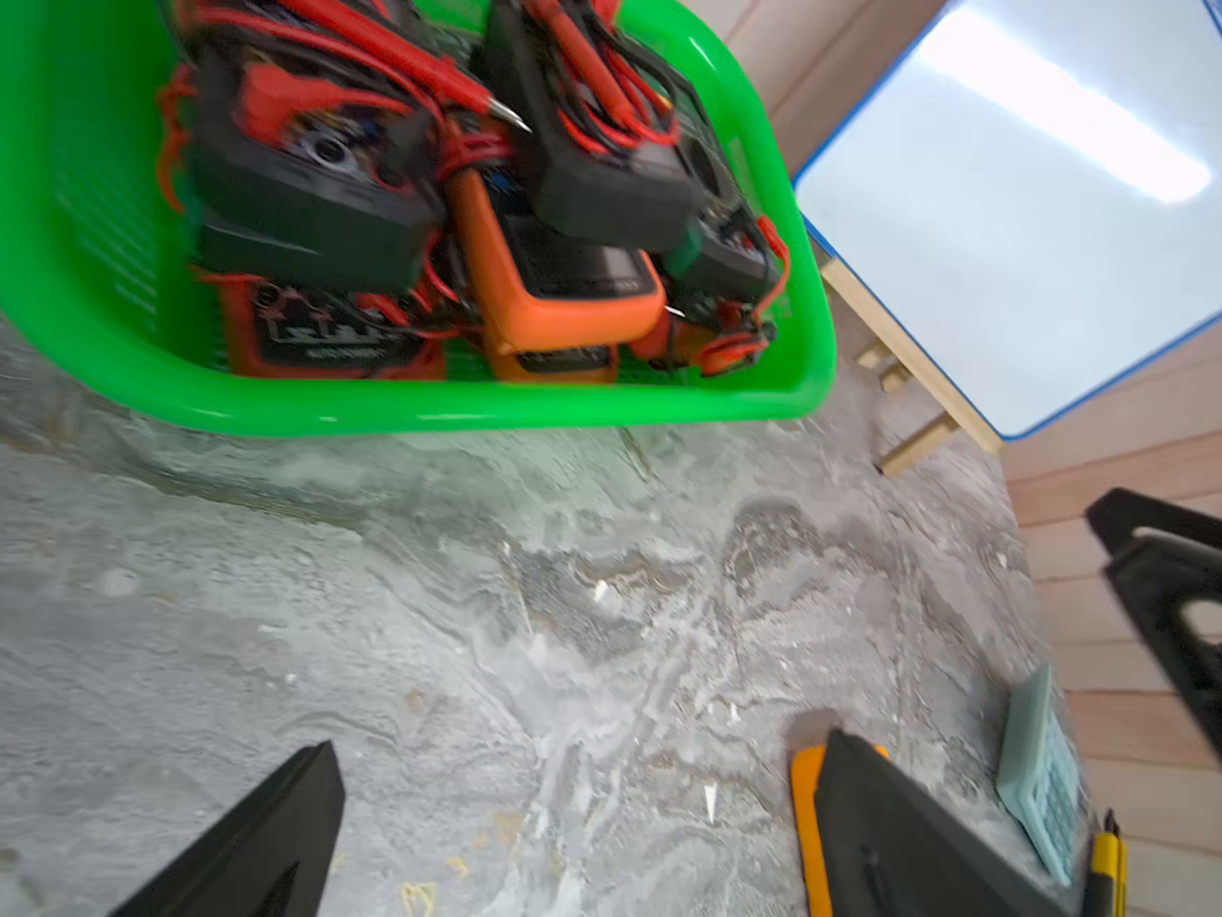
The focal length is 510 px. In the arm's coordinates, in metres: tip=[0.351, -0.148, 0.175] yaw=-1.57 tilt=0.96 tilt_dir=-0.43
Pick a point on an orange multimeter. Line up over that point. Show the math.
Orange multimeter: pixel (565, 294)
Where the gripper would land: (392, 716)
Offset right in the image ≈ 0.026 m
Offset up in the image ≈ 0.148 m
Image right, in the arm's axes = (cos(yaw), sin(yaw)) = (cos(-1.57), sin(-1.57)) = (0.001, -1.000)
Image up, in the arm's axes = (-sin(yaw), cos(yaw)) = (1.000, 0.001)
Move = offset right × image right + offset up × image up = 0.026 × (0.001, -1.000) + 0.148 × (1.000, 0.001) = (0.148, -0.026) m
New position = tip + move = (0.351, -0.148) + (0.148, -0.026) = (0.499, -0.174) m
Distance to move = √(0.148² + (-0.026)²) = 0.150 m
Lined up before moving (within 0.02 m)? 0.150 ≥ 0.02, so no
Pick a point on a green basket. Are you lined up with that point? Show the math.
Green basket: pixel (71, 237)
Where the gripper would land: (392, 716)
Offset right in the image ≈ -0.121 m
Offset up in the image ≈ 0.124 m
Image right, in the arm's axes = (cos(yaw), sin(yaw)) = (cos(-1.57), sin(-1.57)) = (0.001, -1.000)
Image up, in the arm's axes = (-sin(yaw), cos(yaw)) = (1.000, 0.001)
Move = offset right × image right + offset up × image up = -0.121 × (0.001, -1.000) + 0.124 × (1.000, 0.001) = (0.124, 0.121) m
New position = tip + move = (0.351, -0.148) + (0.124, 0.121) = (0.475, -0.027) m
Distance to move = √(0.124² + 0.121²) = 0.173 m
Lined up (within 0.02 m)? 0.173 ≥ 0.02, so no
